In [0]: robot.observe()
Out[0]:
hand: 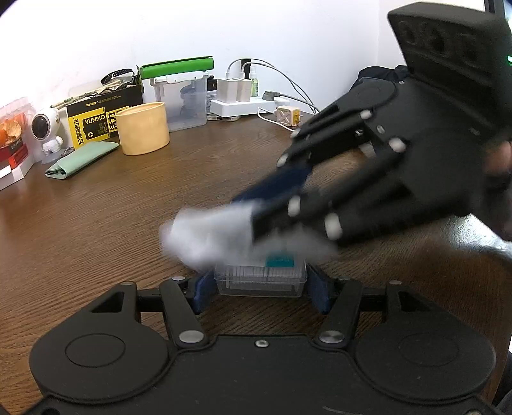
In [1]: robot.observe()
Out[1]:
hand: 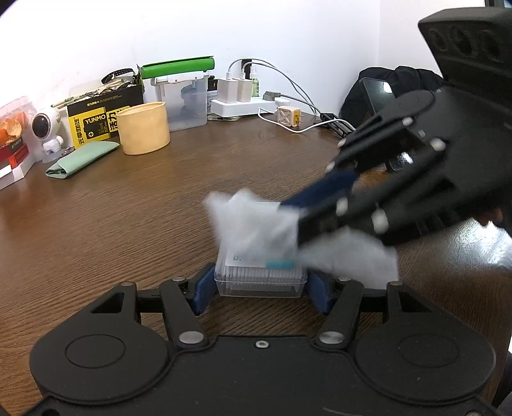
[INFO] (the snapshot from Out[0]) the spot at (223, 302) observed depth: 0.15 metres.
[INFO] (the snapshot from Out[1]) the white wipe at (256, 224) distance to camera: 0.15 metres.
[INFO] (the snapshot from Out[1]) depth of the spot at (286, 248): 0.14 metres.
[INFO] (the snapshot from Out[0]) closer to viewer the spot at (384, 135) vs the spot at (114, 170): The spot at (384, 135).
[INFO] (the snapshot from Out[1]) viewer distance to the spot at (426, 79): 0.63 metres.
